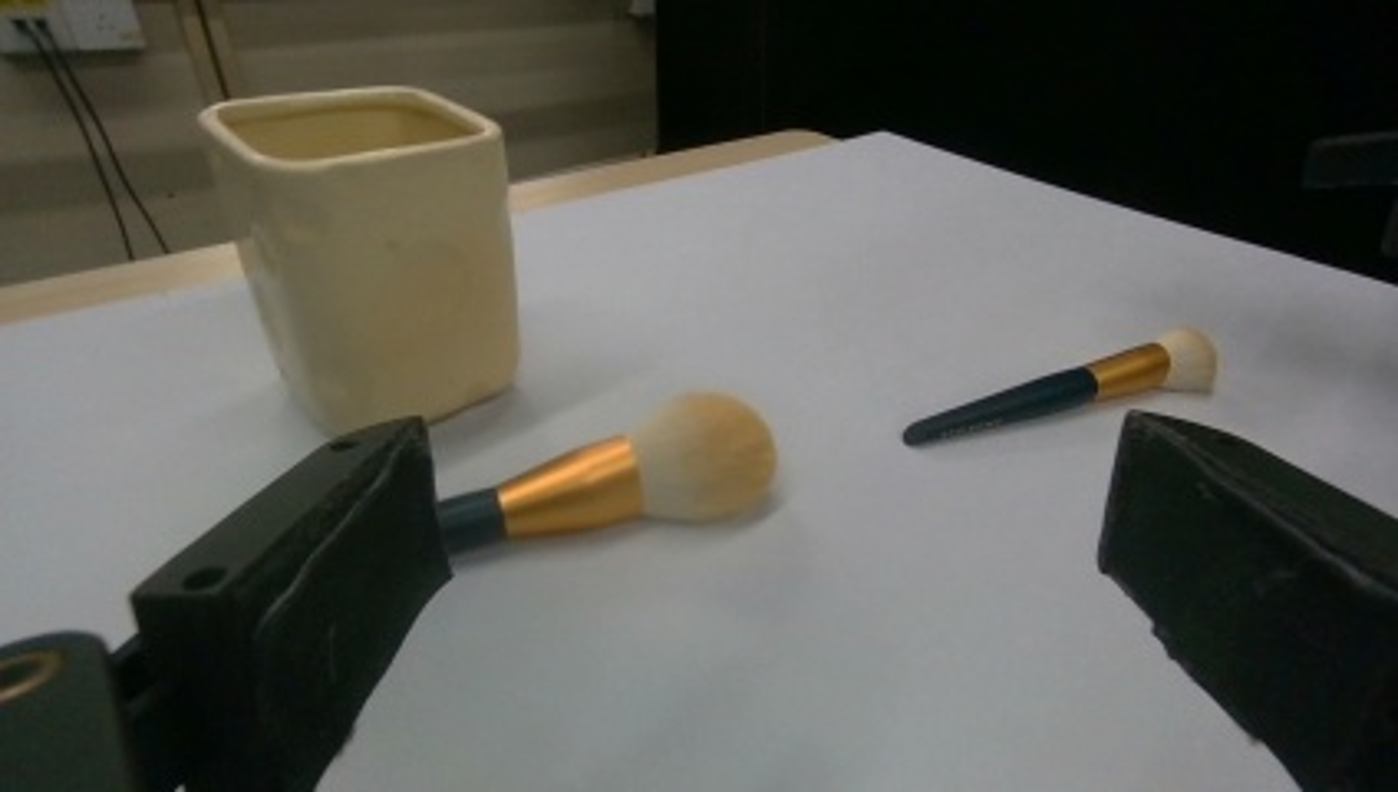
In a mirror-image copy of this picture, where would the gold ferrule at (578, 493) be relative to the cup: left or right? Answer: left
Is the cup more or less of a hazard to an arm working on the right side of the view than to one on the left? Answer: less
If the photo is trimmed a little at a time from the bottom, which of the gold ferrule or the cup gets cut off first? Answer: the gold ferrule
